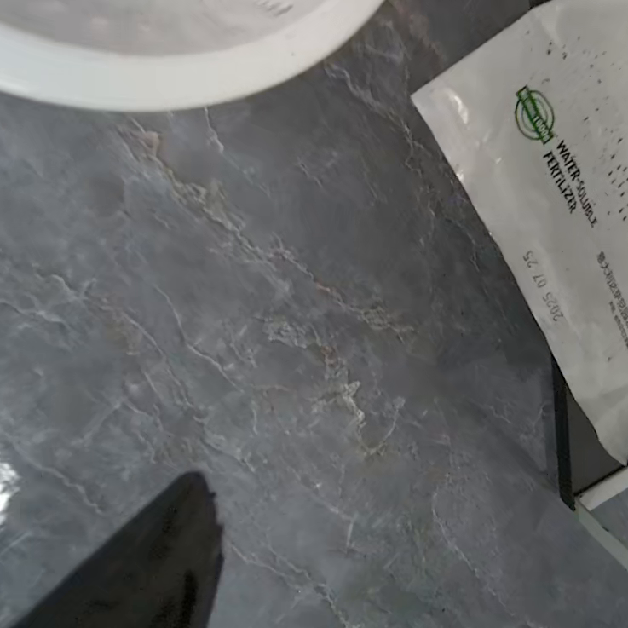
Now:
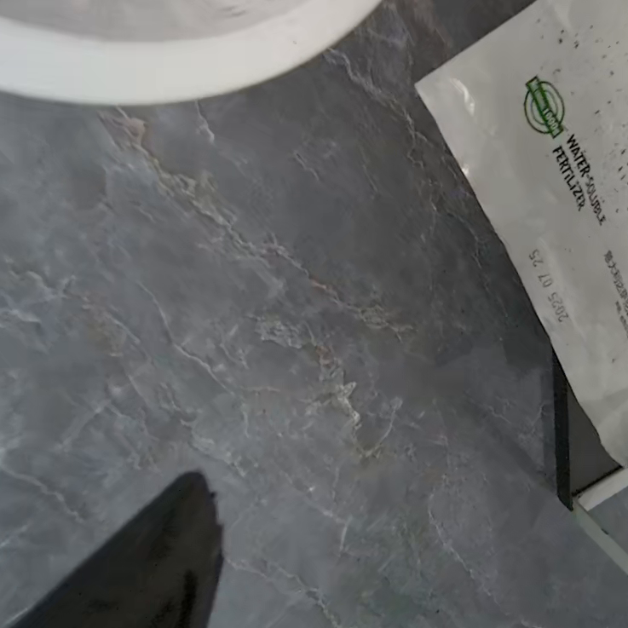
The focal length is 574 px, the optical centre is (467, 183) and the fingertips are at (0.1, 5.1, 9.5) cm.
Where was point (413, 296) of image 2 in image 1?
[414, 298]
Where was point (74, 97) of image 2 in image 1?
[91, 104]
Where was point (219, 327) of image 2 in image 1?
[229, 328]
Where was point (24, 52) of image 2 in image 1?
[50, 65]
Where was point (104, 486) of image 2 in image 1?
[122, 479]
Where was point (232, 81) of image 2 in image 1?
[236, 90]
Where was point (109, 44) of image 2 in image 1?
[125, 58]
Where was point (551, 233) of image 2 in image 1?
[545, 236]
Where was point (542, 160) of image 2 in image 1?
[533, 165]
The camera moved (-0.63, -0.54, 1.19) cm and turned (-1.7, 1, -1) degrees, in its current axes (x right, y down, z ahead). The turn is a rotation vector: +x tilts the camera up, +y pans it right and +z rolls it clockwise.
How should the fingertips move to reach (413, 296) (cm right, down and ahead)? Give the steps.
Match in image 1: (414, 298)
Lens distortion: small, but non-square pixels can throw off triangulation
Depth ≈ 25.0 cm
Right of the camera ≈ -2.3 cm
Down from the camera ≈ 4.6 cm
Offset = (right, down, depth) − fingertips = (-2.3, 4.6, 25.0) − (0.1, 5.1, 9.5) = (-2.4, -0.5, 15.5) cm
Would the fingertips close on that exact spot? no
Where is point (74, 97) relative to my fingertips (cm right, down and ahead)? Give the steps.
Match in image 1: (91, 104)
Lens distortion: small
Corrected for the turn = (91, 104) rotated by (1.7, -1, 1) degrees = (76, 79)
Parallax in y = 79 − 97 = -18 px
Pixels from centre = 79 − 183 = -104 px
Depth = (focal length × move down − pixels from centre × move ahead) / parallax = (574 × (-0.54) − (-104) × 1.19) / (-18) = (-309.96 − (-123.76)) / (-18) = -186.2 / (-18) = 10.3 cm
Right of the camera ≈ -7.1 cm
Down from the camera ≈ -1.4 cm
Offset = (right, down, depth) − fingertips = (-7.1, -1.4, 10.3) − (0.1, 5.1, 9.5) = (-7.2, -6.5, 0.8) cm
Would the fingertips close on that exact spot? no
